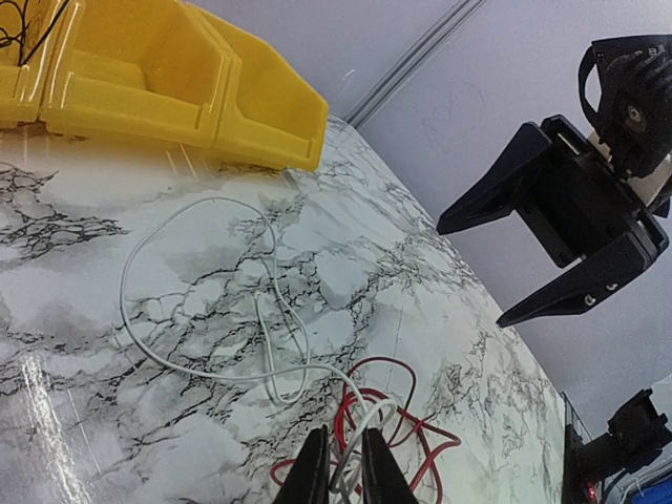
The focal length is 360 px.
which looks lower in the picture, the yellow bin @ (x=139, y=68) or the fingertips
the fingertips
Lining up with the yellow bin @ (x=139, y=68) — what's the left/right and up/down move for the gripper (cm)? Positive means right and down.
(-20.0, -14.2)
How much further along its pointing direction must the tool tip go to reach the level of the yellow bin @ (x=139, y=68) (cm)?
26.2
